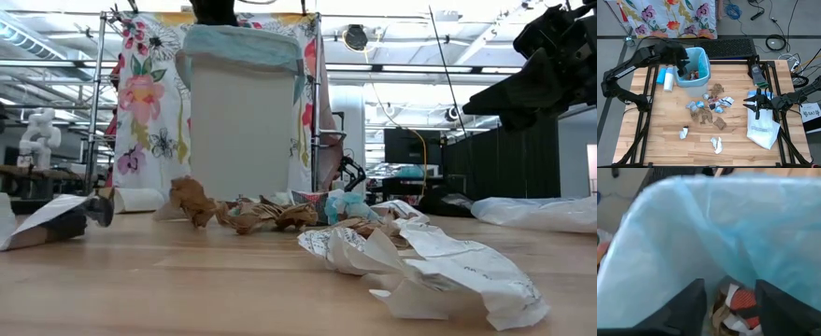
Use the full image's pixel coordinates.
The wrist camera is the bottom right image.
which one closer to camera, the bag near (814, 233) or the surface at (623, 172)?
bag near (814, 233)

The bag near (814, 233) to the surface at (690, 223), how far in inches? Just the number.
4.6

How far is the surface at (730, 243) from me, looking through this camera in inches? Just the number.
8.4

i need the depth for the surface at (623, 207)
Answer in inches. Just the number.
62.7

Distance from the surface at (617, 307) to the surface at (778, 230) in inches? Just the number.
6.3

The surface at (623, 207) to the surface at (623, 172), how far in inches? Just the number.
15.2

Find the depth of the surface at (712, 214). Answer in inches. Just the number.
7.7

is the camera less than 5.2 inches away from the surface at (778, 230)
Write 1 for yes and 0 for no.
0

